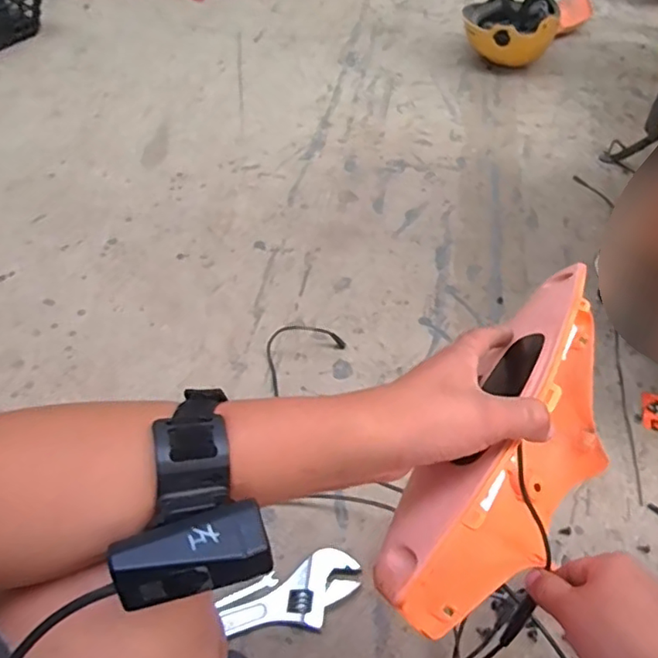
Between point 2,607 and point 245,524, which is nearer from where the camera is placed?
point 245,524

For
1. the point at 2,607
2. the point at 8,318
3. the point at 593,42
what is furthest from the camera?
the point at 593,42

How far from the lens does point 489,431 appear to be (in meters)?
0.32

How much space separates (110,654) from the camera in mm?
299

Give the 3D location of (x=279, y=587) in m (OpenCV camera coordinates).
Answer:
(-0.062, 0.336, 0.738)

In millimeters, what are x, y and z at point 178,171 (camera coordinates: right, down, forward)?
(-321, -342, 1292)

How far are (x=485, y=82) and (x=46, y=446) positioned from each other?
1592 millimetres

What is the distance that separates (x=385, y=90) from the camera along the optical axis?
1.52m

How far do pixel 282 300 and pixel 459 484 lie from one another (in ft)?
2.44

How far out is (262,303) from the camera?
105.6 cm

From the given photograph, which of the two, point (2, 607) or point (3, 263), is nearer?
point (2, 607)

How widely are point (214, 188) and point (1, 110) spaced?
55.1cm

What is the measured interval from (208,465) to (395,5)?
189.7cm

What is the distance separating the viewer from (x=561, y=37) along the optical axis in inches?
66.84

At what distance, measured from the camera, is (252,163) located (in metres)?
1.30

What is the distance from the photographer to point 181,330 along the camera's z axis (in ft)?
3.33

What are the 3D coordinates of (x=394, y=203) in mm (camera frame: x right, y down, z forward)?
(148, -274, 1235)

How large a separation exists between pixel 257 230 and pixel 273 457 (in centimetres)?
91.4

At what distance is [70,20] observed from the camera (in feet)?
5.50

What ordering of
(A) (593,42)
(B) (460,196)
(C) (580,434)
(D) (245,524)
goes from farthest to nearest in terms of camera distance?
(A) (593,42)
(B) (460,196)
(C) (580,434)
(D) (245,524)

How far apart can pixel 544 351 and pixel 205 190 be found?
1.01m

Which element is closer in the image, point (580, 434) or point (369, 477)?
point (369, 477)

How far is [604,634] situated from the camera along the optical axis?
1.019ft
